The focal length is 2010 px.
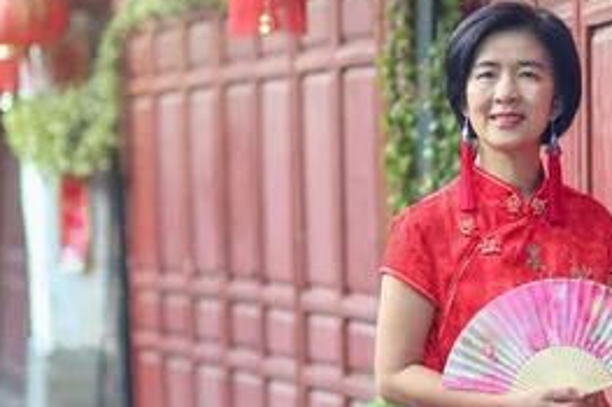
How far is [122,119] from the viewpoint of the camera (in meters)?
10.2

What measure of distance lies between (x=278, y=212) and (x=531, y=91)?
4.46 m

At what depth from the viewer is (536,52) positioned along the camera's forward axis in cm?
418

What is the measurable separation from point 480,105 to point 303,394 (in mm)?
4306

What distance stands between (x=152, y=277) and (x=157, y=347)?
35 centimetres

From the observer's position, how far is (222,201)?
9.15m

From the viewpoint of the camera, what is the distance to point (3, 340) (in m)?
16.0

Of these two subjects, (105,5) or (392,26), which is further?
(105,5)

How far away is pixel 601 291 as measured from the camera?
3.95 m

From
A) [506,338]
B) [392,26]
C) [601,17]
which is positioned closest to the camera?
[506,338]

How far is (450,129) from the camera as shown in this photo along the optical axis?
6733 millimetres

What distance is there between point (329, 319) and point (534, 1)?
215cm

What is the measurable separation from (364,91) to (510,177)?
3.52m

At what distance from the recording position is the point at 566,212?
13.8 ft

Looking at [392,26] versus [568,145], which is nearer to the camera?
[568,145]

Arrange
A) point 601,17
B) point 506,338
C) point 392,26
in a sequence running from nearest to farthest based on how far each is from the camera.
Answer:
1. point 506,338
2. point 601,17
3. point 392,26

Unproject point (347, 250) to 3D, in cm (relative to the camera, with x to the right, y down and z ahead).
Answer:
(16, 18, 788)

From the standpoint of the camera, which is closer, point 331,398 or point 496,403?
point 496,403

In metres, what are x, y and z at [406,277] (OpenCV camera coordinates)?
(0.21, 0.15, 4.12)

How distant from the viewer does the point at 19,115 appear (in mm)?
10315

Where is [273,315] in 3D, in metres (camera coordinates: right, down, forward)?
(-0.14, 0.48, 8.67)

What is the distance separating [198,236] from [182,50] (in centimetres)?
88

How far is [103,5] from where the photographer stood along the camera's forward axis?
34.0 ft
